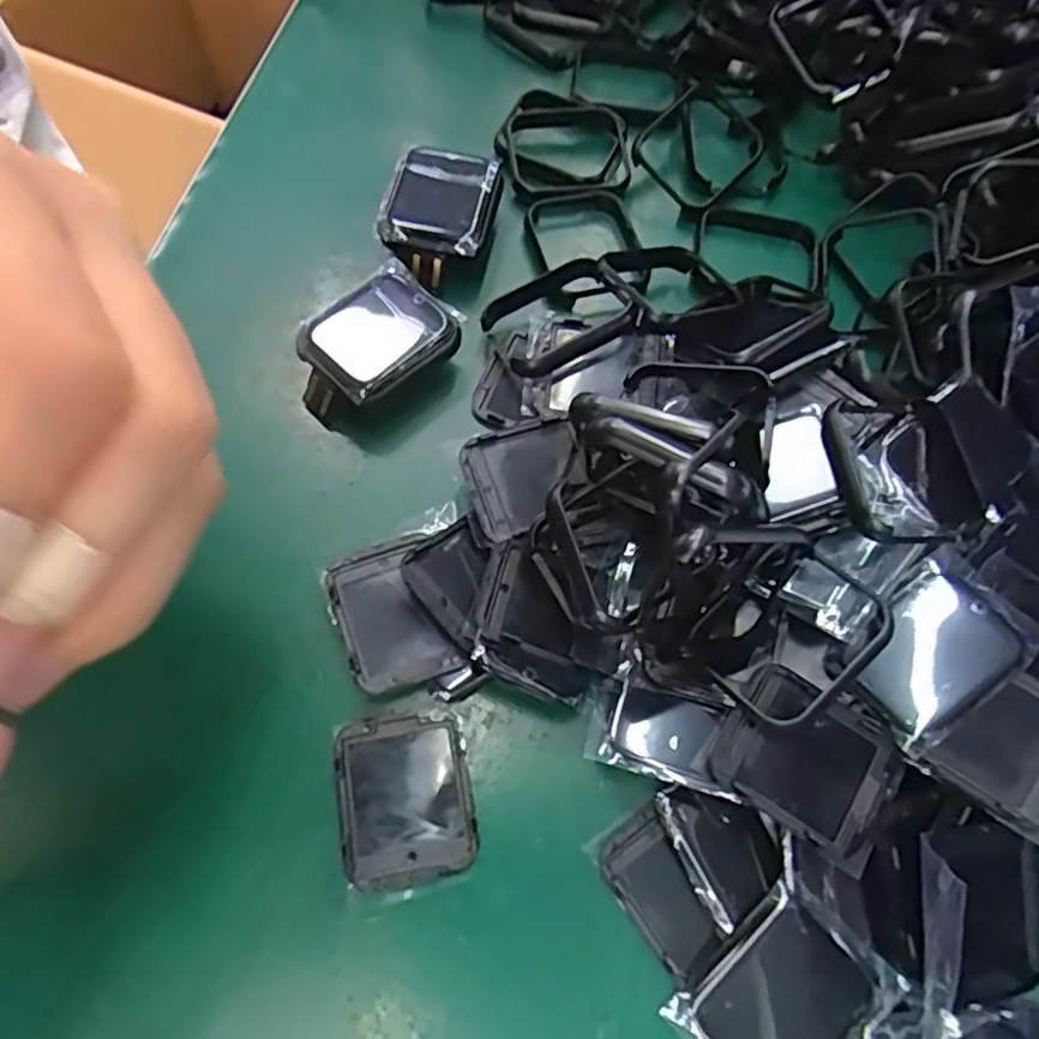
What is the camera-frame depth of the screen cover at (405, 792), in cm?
18.8
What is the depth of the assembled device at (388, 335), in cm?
23.1
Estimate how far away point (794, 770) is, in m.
0.175
